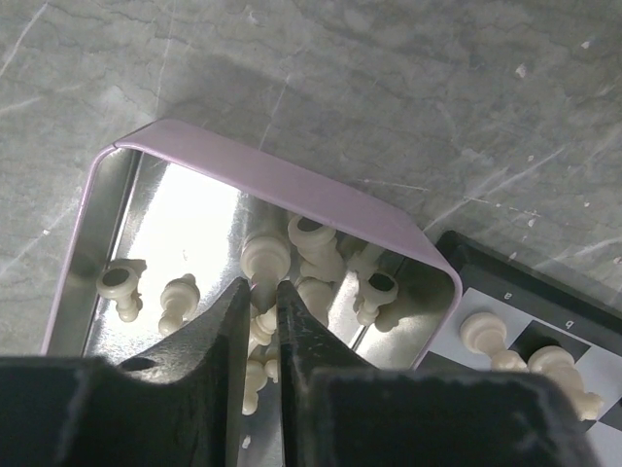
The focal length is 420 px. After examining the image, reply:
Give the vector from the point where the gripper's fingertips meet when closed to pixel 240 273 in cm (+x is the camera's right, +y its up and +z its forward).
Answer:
(-1.3, 0.1, 2.8)

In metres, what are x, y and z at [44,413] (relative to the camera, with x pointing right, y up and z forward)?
(-0.020, -0.014, 0.030)

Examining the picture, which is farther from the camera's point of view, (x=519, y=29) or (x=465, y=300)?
(x=465, y=300)

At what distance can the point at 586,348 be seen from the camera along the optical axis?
0.609 feet

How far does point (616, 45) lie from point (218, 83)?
0.467 feet

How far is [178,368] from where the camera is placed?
0.071 m

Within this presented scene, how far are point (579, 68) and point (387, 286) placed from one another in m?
0.105

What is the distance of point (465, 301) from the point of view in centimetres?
17.2

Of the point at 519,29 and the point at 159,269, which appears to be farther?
the point at 159,269

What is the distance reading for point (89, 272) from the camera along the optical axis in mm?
150

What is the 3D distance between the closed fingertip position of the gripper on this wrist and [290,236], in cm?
2.0

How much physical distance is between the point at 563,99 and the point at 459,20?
0.165 ft

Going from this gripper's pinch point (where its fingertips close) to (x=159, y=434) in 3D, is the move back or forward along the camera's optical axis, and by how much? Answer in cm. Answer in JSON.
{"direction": "back", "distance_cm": 10.3}

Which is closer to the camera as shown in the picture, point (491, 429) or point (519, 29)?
point (491, 429)

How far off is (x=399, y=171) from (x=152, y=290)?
114 mm

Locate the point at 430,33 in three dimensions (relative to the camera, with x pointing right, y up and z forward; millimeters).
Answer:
(41, 70, 149)

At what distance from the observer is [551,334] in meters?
0.181

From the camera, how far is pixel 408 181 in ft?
0.554

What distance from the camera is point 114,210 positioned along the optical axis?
153mm

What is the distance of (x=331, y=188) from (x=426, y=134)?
44 mm

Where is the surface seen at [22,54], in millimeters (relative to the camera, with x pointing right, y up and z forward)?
(-102, 63, 141)

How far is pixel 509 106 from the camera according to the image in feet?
0.528

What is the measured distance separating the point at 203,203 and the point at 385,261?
7.6cm

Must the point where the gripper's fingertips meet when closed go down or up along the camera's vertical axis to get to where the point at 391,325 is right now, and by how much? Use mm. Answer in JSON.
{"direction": "down", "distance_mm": 20}

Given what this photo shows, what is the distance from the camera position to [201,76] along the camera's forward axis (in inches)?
5.84
